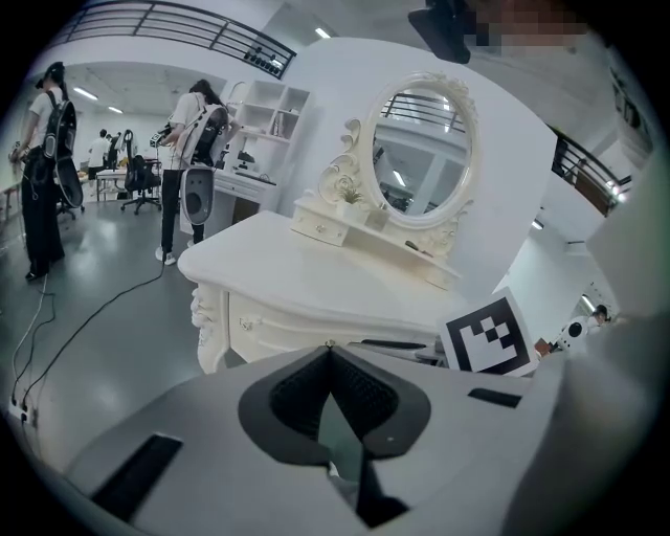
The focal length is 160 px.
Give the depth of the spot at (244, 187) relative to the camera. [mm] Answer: About 1292 mm
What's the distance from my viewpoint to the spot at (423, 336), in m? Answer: About 0.314 m
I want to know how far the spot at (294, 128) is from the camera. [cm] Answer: About 136.2 cm
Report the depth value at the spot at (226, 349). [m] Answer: About 0.302 m
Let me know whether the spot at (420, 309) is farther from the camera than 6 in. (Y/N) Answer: Y
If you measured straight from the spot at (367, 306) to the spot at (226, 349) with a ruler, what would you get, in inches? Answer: About 13.2 in
